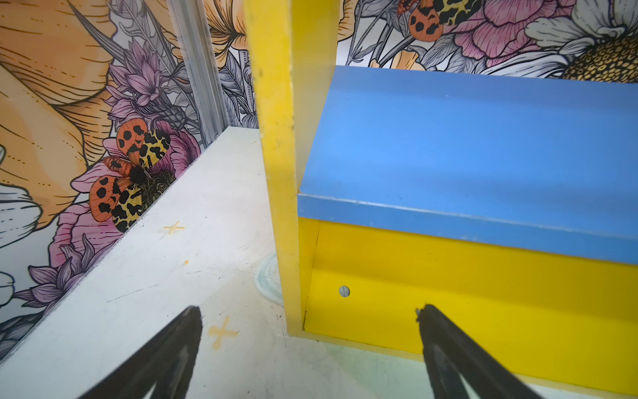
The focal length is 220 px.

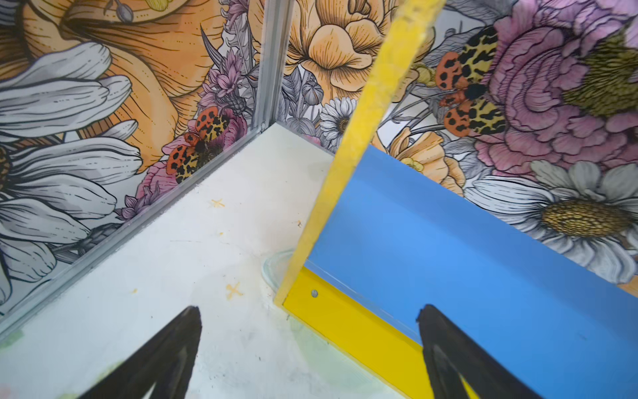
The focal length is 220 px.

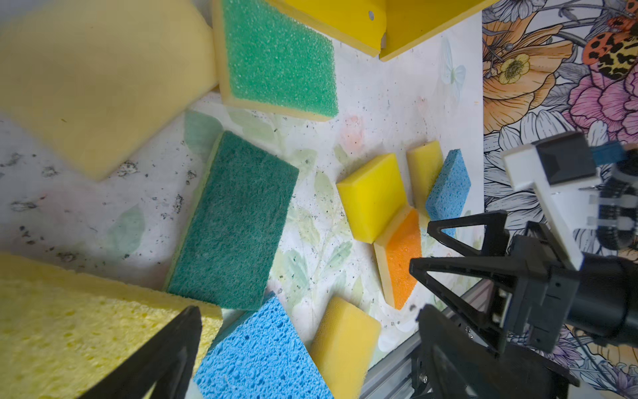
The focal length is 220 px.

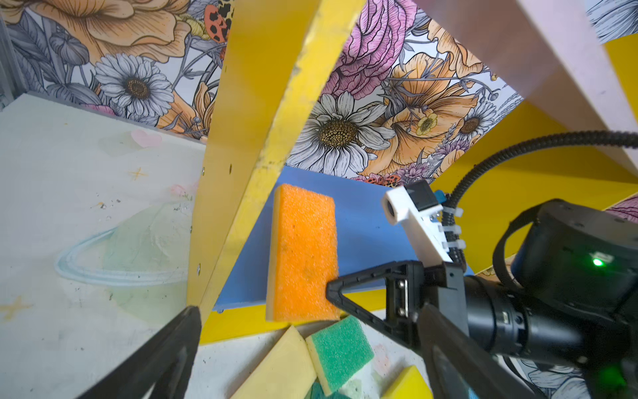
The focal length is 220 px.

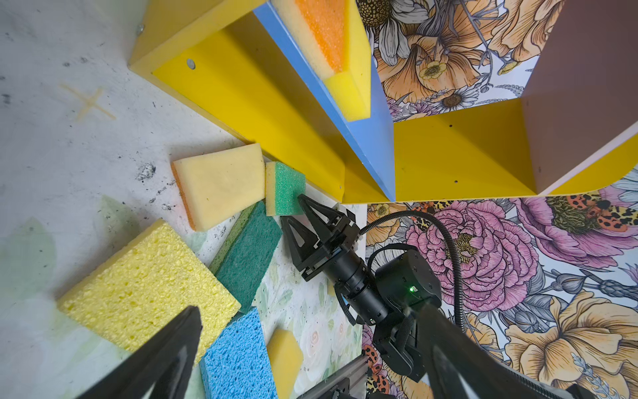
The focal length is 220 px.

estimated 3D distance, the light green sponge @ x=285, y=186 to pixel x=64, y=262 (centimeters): 23
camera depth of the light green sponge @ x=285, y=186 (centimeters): 33
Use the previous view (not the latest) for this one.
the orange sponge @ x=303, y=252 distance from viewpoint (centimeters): 21
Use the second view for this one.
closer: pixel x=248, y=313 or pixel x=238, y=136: pixel x=248, y=313
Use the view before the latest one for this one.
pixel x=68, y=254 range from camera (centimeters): 29
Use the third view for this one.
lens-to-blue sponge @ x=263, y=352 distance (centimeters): 18
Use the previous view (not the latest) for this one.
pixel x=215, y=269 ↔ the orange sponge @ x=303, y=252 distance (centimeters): 8
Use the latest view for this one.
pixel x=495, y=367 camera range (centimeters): 6
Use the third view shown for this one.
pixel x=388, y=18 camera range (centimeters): 29
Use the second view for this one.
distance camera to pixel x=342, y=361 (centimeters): 28
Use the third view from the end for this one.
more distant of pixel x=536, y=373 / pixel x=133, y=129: pixel x=536, y=373
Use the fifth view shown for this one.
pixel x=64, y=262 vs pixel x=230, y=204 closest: pixel x=64, y=262
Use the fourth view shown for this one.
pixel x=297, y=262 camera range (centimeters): 20
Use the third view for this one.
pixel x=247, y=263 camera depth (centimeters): 17
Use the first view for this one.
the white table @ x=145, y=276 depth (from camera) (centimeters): 22
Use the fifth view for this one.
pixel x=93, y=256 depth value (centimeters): 17
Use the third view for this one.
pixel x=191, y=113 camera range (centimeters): 17
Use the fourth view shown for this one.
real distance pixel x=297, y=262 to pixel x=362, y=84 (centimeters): 45
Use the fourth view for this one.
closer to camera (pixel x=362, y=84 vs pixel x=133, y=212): pixel x=133, y=212
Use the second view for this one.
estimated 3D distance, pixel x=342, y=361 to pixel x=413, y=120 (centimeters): 39
